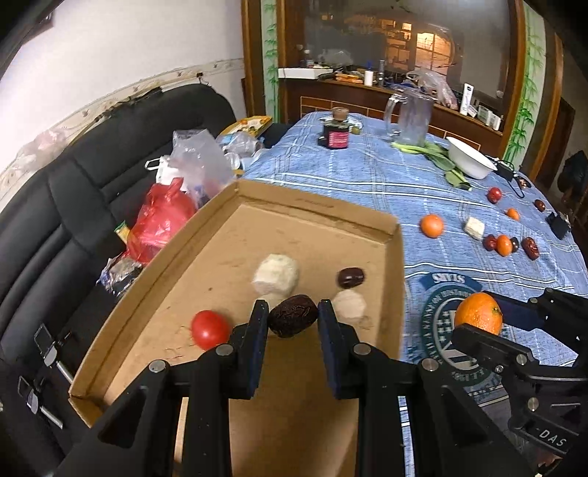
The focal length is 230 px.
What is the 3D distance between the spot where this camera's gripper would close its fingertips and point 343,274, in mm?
86

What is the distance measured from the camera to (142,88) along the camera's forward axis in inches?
29.13

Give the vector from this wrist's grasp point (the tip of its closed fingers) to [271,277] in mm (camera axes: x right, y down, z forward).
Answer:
(-17, -11, 45)

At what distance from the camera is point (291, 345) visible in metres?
0.167

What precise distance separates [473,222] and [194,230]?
0.377 meters

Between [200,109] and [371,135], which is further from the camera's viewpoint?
[200,109]

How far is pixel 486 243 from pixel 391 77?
1.097 meters

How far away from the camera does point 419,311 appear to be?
0.635ft

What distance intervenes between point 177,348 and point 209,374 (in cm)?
11.9

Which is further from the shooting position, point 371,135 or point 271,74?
point 271,74

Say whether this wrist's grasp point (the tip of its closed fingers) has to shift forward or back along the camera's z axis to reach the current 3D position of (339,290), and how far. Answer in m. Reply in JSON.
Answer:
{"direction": "forward", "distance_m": 0.076}

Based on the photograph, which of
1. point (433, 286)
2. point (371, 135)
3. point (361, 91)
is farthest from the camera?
point (361, 91)

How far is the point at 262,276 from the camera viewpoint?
7.00 inches

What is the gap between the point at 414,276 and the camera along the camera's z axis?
0.731 ft

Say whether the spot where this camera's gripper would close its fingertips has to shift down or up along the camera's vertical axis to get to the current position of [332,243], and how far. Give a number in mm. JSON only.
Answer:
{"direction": "up", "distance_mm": 39}

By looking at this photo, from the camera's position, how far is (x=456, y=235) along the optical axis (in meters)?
0.268

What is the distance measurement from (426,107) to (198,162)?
63.2 cm

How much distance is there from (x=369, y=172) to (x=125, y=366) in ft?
1.298

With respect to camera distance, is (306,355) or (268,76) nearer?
(306,355)

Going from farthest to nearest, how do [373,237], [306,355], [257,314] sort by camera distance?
1. [373,237]
2. [306,355]
3. [257,314]

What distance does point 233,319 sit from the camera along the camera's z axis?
0.586ft

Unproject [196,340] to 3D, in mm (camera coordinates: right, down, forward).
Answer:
(-69, 66, 141)

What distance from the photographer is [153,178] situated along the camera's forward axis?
77.8 cm

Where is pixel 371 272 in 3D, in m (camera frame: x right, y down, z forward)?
(0.081, 0.027, 0.225)

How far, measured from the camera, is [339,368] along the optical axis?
0.235ft

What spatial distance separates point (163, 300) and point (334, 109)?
1.417 ft

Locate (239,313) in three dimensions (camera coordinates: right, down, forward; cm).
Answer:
(-4.6, 5.7, 18.3)
